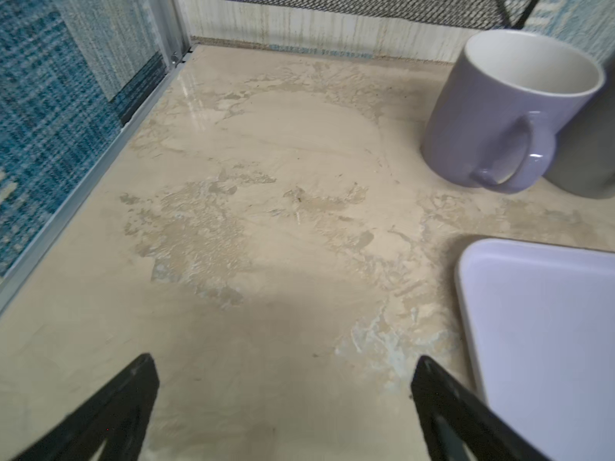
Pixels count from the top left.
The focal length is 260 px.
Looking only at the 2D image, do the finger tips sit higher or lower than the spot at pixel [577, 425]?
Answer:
In the 2D image, the finger tips appear higher than the spot at pixel [577, 425].
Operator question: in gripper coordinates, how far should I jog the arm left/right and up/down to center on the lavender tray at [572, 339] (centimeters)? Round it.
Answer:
You'd move 18 cm to the right and 5 cm down.
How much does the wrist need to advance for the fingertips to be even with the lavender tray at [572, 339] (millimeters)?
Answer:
Approx. 50 mm.
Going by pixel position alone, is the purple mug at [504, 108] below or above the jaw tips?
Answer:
In the frame, the purple mug at [504, 108] is above the jaw tips.
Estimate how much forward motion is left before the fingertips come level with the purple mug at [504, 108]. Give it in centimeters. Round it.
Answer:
The purple mug at [504, 108]: 12 cm.
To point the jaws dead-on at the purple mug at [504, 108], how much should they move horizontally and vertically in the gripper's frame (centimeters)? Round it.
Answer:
Aligning the claw with the purple mug at [504, 108] in the gripper's own frame takes 15 cm to the right and 7 cm up.
